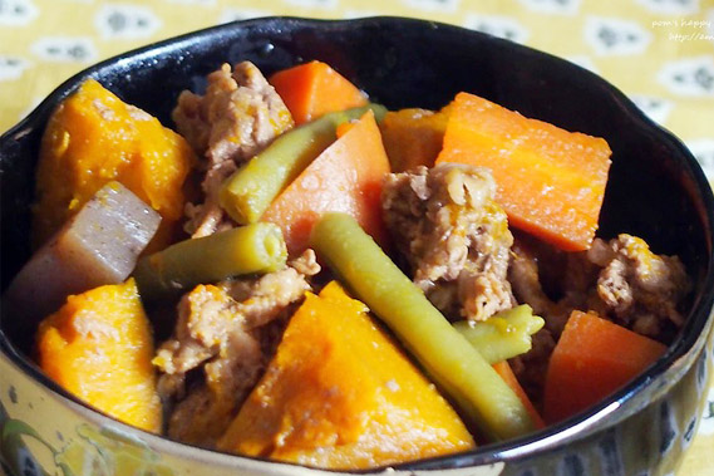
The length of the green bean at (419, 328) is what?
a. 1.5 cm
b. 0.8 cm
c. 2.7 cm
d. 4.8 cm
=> d
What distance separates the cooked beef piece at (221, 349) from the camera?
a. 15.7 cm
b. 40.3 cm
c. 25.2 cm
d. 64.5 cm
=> c
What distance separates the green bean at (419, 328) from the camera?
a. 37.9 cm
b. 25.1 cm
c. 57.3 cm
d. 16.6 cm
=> b
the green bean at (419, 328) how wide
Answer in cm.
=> 0.8 cm
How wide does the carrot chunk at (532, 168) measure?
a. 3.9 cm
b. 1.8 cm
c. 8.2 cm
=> b
